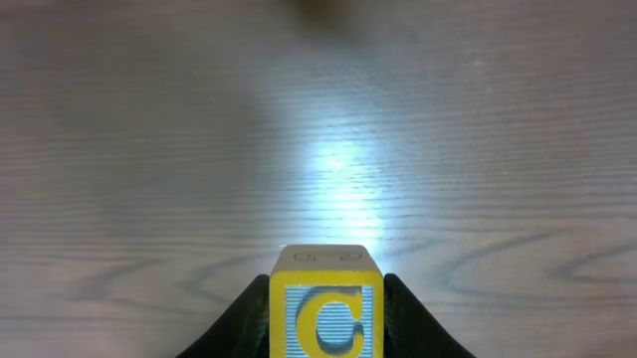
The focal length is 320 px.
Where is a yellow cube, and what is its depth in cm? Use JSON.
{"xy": [325, 281], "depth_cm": 8.1}
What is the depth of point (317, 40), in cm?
16.6
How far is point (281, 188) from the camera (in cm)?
21.7
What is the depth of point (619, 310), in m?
0.279
